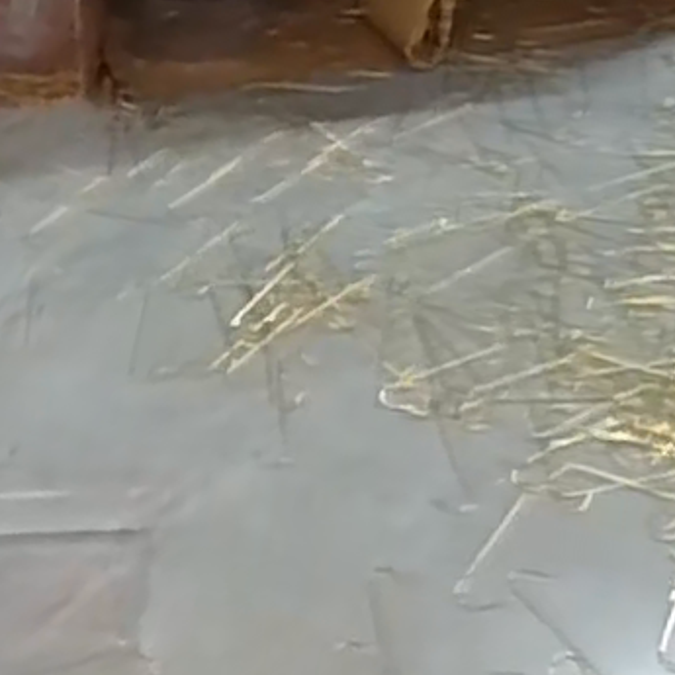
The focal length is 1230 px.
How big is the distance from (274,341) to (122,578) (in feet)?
0.437

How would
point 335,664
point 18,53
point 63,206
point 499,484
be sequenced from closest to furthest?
point 335,664 → point 499,484 → point 63,206 → point 18,53

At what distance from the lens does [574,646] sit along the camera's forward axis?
16.81 inches

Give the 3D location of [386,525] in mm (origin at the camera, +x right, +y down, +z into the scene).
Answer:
(18, 70, 464)

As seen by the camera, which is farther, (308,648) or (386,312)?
(386,312)

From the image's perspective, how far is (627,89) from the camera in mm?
684

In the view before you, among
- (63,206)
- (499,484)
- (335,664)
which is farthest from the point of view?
(63,206)

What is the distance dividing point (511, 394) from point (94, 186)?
249 millimetres

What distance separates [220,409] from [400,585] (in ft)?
0.364

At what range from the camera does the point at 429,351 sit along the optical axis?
0.530 m

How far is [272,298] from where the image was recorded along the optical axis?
55.5 centimetres

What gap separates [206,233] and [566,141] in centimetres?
19.9

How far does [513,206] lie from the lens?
0.601m

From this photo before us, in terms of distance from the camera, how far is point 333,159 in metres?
0.636

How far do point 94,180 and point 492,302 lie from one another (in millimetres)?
218

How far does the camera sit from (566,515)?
18.37 inches

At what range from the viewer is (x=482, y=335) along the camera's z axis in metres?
0.538

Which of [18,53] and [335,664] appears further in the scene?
[18,53]

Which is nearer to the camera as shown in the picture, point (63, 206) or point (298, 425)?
point (298, 425)

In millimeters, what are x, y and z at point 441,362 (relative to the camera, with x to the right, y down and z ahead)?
(43, 10, 523)

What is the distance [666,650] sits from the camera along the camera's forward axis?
0.427 m

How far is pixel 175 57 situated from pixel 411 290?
0.237 metres

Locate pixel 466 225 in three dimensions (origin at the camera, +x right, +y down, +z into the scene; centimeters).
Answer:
(6.1, -5.4, 59.2)
